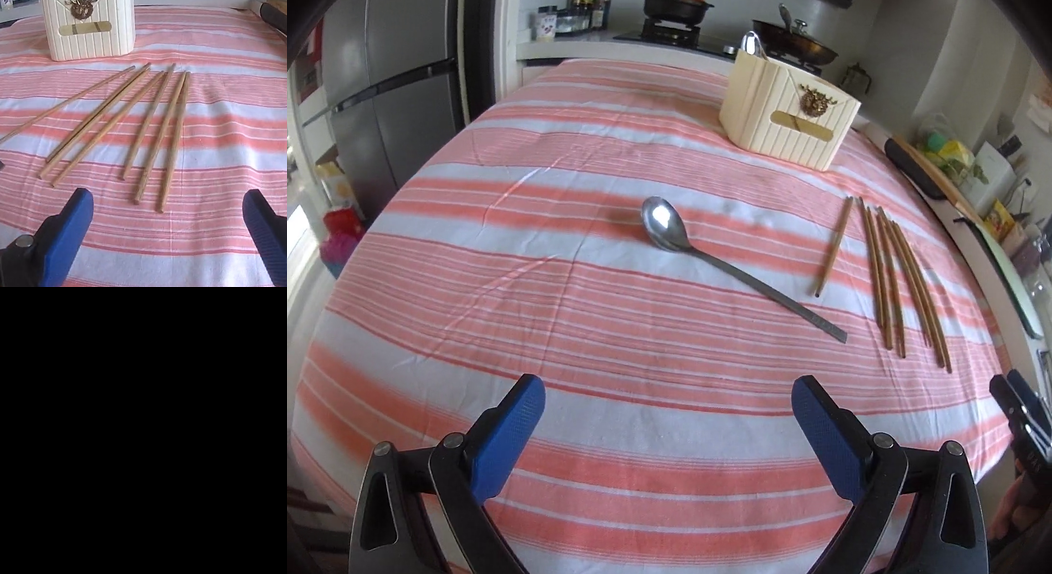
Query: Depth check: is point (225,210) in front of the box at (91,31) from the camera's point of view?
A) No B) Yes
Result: B
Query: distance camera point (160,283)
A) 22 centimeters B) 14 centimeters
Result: B
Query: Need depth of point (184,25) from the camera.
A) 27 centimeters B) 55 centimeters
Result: B
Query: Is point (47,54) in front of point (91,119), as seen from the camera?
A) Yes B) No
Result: B
